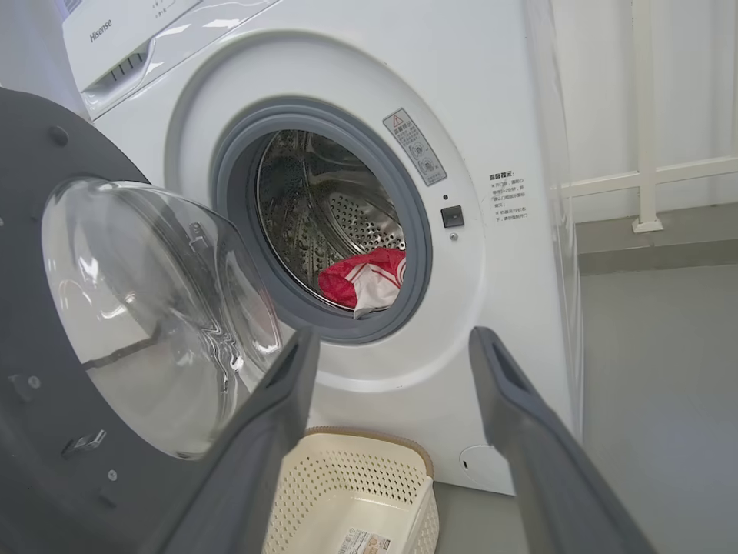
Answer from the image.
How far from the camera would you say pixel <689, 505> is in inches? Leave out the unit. 17
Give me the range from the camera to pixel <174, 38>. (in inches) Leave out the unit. 16
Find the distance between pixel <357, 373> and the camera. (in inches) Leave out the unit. 21
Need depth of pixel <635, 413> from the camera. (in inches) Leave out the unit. 23
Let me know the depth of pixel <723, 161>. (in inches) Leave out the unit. 32
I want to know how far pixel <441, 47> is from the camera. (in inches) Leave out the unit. 12
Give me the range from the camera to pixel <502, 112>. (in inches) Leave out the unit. 12
